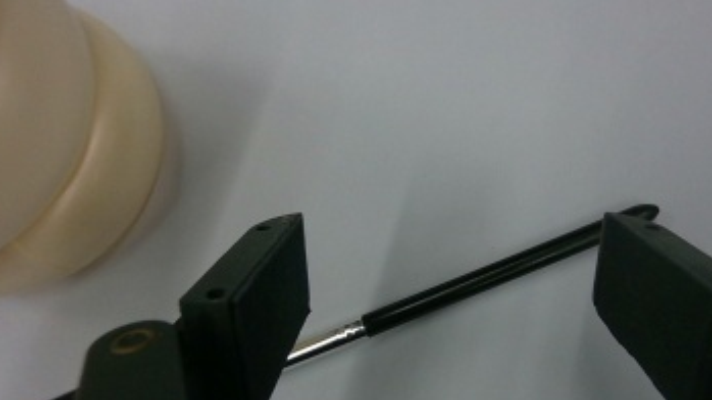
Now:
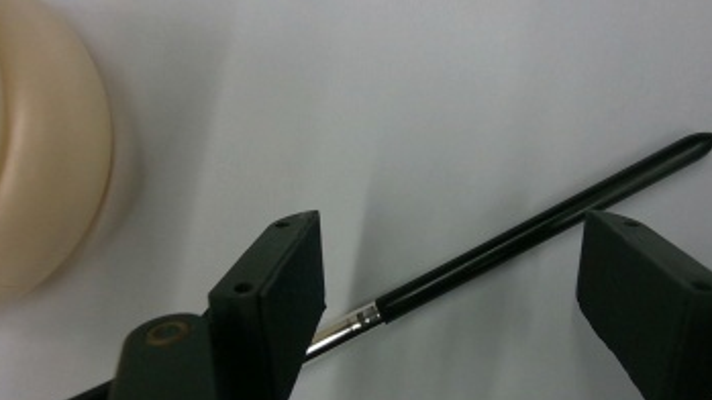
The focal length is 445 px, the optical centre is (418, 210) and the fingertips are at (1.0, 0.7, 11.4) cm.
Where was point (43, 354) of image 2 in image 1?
[68, 334]
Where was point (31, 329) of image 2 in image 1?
[62, 311]
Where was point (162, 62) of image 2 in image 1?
[212, 99]
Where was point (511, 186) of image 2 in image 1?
[487, 229]
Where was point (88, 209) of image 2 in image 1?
[132, 213]
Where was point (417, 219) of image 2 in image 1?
[407, 248]
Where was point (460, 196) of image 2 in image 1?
[445, 233]
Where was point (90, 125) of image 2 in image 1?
[146, 146]
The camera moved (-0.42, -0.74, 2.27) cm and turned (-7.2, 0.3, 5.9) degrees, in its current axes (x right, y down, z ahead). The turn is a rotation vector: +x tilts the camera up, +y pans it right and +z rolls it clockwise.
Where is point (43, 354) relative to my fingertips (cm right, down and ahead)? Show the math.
Same point in image 1: (68, 334)
Lens distortion: small
Without the rotation = (68, 334) rotated by (7.2, -0.3, -5.9) degrees = (87, 310)
Parallax in x = 87 - 43 = 44 px
Pixels from centre = 87 - 418 = -331 px
Depth = (focal length × move right - pixels from centre × move ahead) / parallax = (445 × (-0.42) - (-331) × 2.27) / 44 = (-186.9 - (-751.37)) / 44 = 564.47 / 44 = 12.8 cm
Right of the camera = (x - centre x) × depth / focal length = (43 - 418) × 12.8 / 445 = -10.8 cm
Down from the camera = (y - centre y) × depth / focal length = (354 - 210) × 12.8 / 445 = 4.1 cm
From the fingertips = (right, down, depth) - fingertips = (-10.8, 4.1, 12.8) - (1.0, 0.7, 11.4) = (-11.8, 3.4, 1.4) cm
Would the fingertips close on that exact spot? no
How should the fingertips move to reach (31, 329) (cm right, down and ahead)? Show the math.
Same point in image 1: (62, 311)
Lens distortion: small
Without the rotation = (62, 311) rotated by (7.2, -0.3, -5.9) degrees = (76, 289)
Parallax in x = 76 - 31 = 45 px
Pixels from centre = 76 - 418 = -342 px
Depth = (focal length × move right - pixels from centre × move ahead) / parallax = (445 × (-0.42) - (-342) × 2.27) / 45 = (-186.9 - (-776.34)) / 45 = 589.44 / 45 = 13.1 cm
Right of the camera = (x - centre x) × depth / focal length = (31 - 418) × 13.1 / 445 = -11.4 cm
Down from the camera = (y - centre y) × depth / focal length = (329 - 210) × 13.1 / 445 = 3.5 cm
From the fingertips = (right, down, depth) - fingertips = (-11.4, 3.5, 13.1) - (1.0, 0.7, 11.4) = (-12.4, 2.8, 1.7) cm
Would the fingertips close on that exact spot? no
